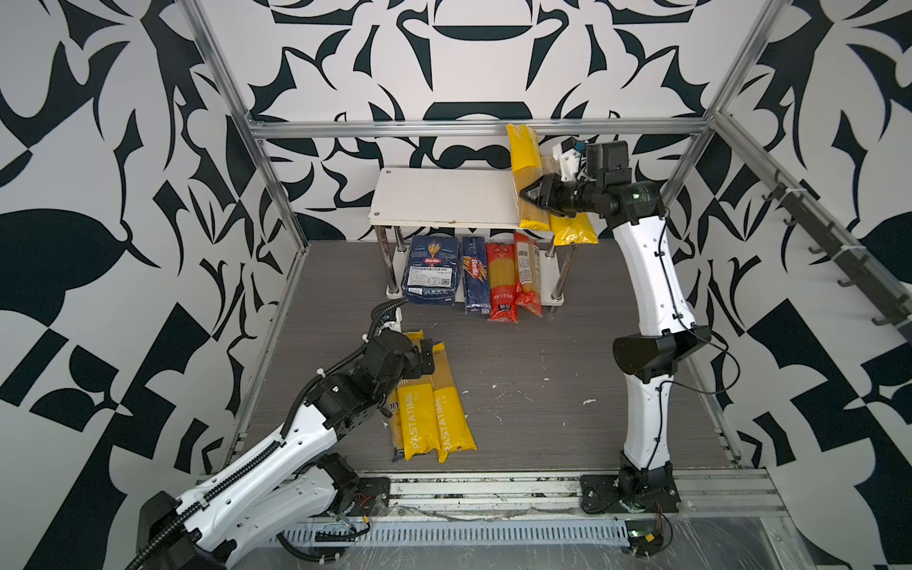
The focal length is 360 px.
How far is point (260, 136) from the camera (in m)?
0.969
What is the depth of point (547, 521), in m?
0.725
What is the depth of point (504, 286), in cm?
100.1
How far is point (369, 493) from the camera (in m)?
0.750
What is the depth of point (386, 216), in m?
0.804
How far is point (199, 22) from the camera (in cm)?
75.8
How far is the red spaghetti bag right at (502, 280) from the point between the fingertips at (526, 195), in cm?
29.6
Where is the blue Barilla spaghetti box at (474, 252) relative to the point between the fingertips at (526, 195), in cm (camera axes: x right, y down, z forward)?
-10.0, 10.6, 27.9
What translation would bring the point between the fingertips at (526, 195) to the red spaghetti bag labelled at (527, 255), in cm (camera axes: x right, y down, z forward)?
5.2, 11.4, 26.6
